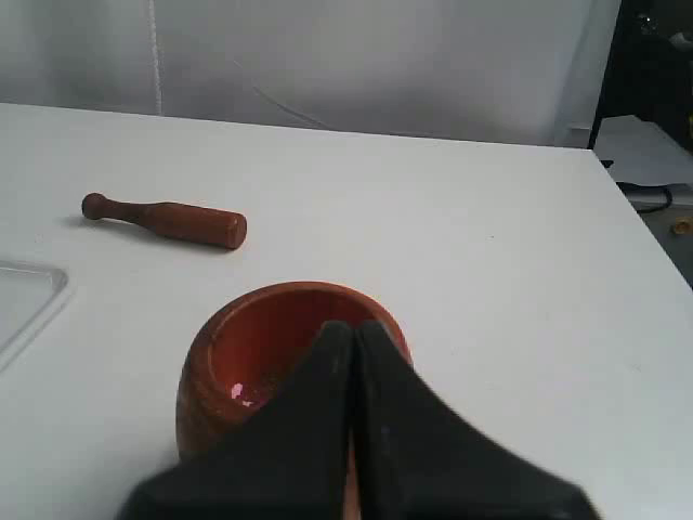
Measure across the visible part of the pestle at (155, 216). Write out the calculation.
True size ≈ 15.1 cm
Edges: (82, 203), (246, 234)
Apparent size = sqrt((246 - 82)^2 + (234 - 203)^2) = 167 px
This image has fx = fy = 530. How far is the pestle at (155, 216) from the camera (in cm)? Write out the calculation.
Depth = focal length * true size / apparent size = 530 * 15.1 / 167 = 47.9 cm
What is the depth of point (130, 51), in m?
0.722
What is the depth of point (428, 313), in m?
0.404
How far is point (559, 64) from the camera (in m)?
0.719
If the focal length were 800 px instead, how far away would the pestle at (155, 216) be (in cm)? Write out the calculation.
Depth = focal length * true size / apparent size = 800 * 15.1 / 167 = 72.3 cm
